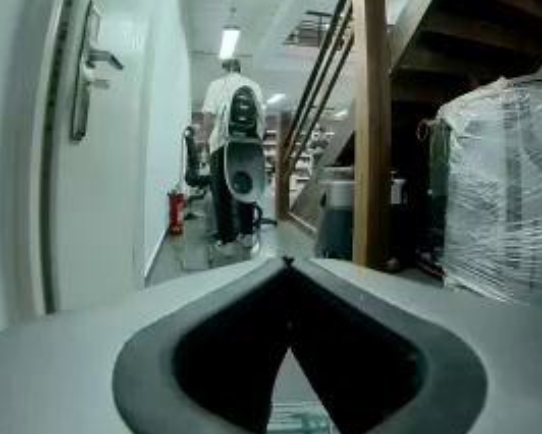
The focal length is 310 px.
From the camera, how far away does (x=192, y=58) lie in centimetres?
372.6

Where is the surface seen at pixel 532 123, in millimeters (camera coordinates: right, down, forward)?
(1105, -313, 1011)

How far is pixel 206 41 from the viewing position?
12.921ft

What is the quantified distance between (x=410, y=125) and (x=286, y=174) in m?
1.781

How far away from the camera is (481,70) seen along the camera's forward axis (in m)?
2.080

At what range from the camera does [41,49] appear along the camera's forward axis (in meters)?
0.558

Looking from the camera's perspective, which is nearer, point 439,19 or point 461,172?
point 461,172

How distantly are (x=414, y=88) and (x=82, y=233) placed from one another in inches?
95.48

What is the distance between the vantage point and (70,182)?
2.987 ft

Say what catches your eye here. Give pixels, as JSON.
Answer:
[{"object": "distant person", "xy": [229, 127]}]

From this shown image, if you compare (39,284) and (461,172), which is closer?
(39,284)

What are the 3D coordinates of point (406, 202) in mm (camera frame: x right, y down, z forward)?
(1180, -80, 2607)

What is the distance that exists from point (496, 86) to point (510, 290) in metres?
0.928

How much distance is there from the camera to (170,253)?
295.8 centimetres

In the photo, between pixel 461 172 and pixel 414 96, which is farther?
pixel 414 96

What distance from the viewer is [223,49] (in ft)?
12.104

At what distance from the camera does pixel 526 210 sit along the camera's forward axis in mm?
1105

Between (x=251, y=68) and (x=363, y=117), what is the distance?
231.8 centimetres
